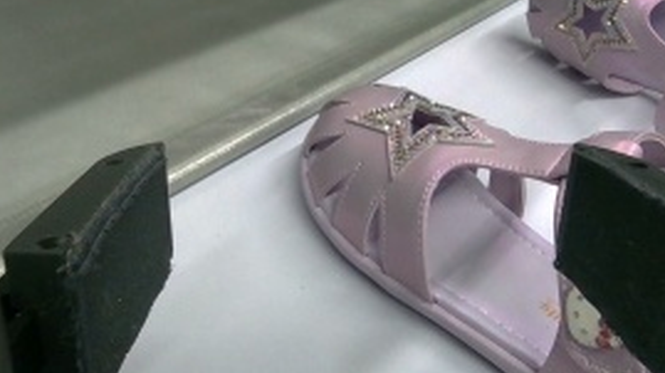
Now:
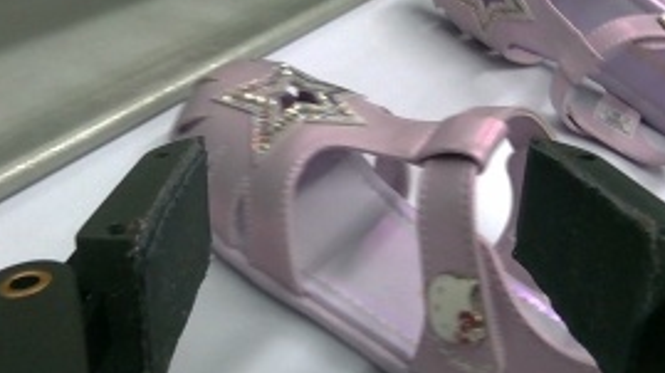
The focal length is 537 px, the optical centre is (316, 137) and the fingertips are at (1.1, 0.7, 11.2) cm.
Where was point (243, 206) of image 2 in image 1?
[379, 217]
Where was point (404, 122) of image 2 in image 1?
[532, 144]
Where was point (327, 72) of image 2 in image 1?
[441, 98]
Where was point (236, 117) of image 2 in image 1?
[369, 136]
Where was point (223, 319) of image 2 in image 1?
[358, 322]
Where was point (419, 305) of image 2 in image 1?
[545, 313]
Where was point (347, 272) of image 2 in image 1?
[471, 283]
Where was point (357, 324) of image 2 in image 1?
[484, 331]
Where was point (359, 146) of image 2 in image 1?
[493, 165]
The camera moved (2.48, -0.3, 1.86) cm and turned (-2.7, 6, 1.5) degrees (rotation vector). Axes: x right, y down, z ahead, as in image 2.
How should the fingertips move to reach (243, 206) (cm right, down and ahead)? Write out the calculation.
In image 1: (379, 217)
Lens distortion: small
Corrected for the turn = (379, 217) rotated by (2.7, -6, -1.5) degrees = (324, 190)
Disparity in x = 324 - 243 = 81 px
Pixels from centre = 324 - 316 = 8 px
Depth = (focal length * move right - pixels from centre * move ahead) / disparity = (537 * 2.48 - 8 * 1.86) / 81 = (1331.76 - 14.88) / 81 = 1316.88 / 81 = 16.3 cm
Right of the camera = (x - centre x) * depth / focal length = (243 - 316) * 16.3 / 537 = -2.2 cm
Down from the camera = (y - centre y) * depth / focal length = (206 - 137) * 16.3 / 537 = 2.1 cm
Offset = (right, down, depth) - fingertips = (-2.2, 2.1, 16.3) - (1.1, 0.7, 11.2) = (-3.3, 1.4, 5.1) cm
Would the fingertips close on that exact spot? no
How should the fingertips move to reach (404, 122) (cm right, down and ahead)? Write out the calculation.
In image 1: (532, 144)
Lens distortion: small
Corrected for the turn = (532, 144) rotated by (2.7, -6, -1.5) degrees = (469, 114)
Disparity in x = 469 - 404 = 65 px
Pixels from centre = 469 - 316 = 153 px
Depth = (focal length * move right - pixels from centre * move ahead) / disparity = (537 * 2.48 - 153 * 1.86) / 65 = (1331.76 - 284.58) / 65 = 1047.18 / 65 = 16.1 cm
Right of the camera = (x - centre x) * depth / focal length = (404 - 316) * 16.1 / 537 = 2.6 cm
Down from the camera = (y - centre y) * depth / focal length = (122 - 137) * 16.1 / 537 = -0.4 cm
Offset = (right, down, depth) - fingertips = (2.6, -0.4, 16.1) - (1.1, 0.7, 11.2) = (1.5, -1.1, 4.9) cm
Would the fingertips close on that exact spot? no
